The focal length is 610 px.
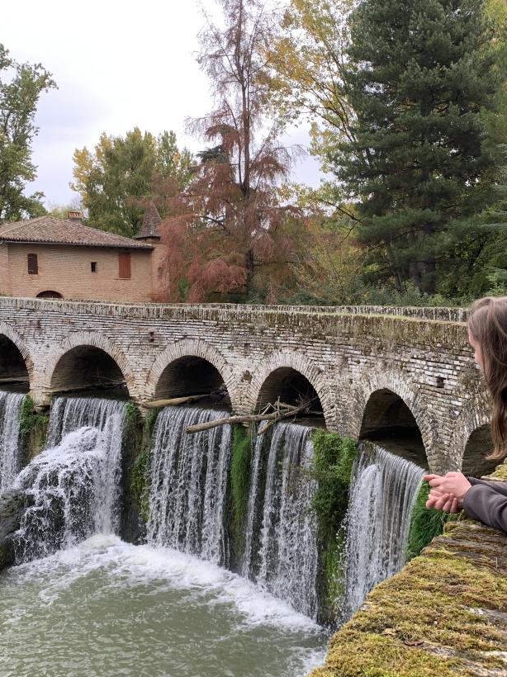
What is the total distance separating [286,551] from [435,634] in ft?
30.7

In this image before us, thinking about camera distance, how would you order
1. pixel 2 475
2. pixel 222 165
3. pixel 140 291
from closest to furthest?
pixel 2 475 < pixel 222 165 < pixel 140 291

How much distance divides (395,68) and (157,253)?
16148 mm

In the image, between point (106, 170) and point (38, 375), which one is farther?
point (106, 170)

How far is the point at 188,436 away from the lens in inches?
525

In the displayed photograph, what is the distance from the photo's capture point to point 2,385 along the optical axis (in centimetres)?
2018

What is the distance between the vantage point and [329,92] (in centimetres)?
2490

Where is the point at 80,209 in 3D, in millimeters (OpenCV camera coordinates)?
(-13768, -10285, 48680)

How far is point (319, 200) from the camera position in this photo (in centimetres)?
2511

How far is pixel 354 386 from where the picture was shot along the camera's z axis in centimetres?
1040

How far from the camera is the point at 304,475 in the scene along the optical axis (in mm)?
10722

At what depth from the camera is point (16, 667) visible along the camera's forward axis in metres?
9.26

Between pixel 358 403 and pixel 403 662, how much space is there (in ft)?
27.8

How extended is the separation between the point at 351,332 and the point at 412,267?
9993 millimetres

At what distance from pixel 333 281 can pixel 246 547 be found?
944 cm

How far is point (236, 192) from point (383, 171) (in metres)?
5.25

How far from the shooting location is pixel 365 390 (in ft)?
33.3

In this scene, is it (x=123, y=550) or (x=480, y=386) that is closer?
(x=480, y=386)

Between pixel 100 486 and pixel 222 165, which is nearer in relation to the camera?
pixel 100 486

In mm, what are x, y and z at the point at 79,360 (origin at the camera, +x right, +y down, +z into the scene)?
(-5056, 636, 17803)

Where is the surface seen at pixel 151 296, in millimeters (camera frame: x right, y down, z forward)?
(-4329, -1770, 25988)

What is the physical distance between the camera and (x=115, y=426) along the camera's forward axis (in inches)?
590

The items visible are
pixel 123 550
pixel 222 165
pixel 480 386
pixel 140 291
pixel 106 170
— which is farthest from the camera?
pixel 106 170
